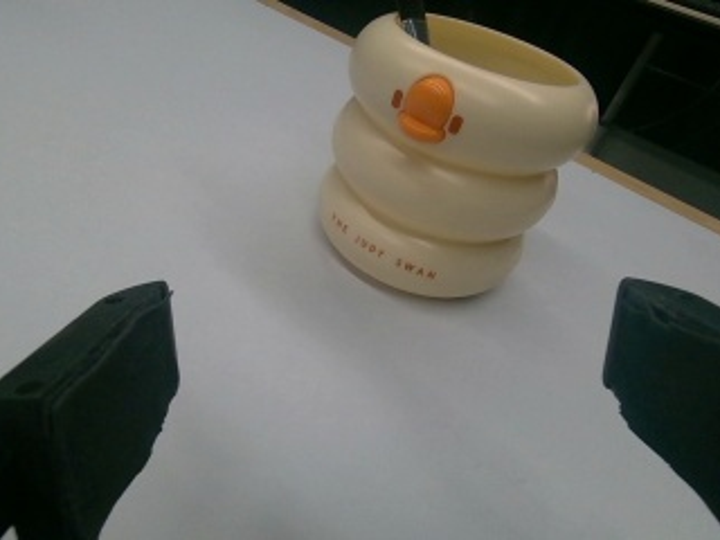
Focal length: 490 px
Please compare the point at (700, 320) and the orange duck-bill emblem at (426, 109) and say which is nearer to the camera. Use a full sentence.
Comparing the point at (700, 320) and the orange duck-bill emblem at (426, 109), the smaller distance from the camera belongs to the point at (700, 320).

Please compare the point at (327, 187) and the point at (174, 23) and say which is nearer to the camera. Use a full sentence.
Comparing the point at (327, 187) and the point at (174, 23), the smaller distance from the camera belongs to the point at (327, 187).

Please compare the point at (514, 302) and the point at (718, 196) and say which is nearer to the camera. Use a full sentence.
Comparing the point at (514, 302) and the point at (718, 196), the smaller distance from the camera belongs to the point at (514, 302).

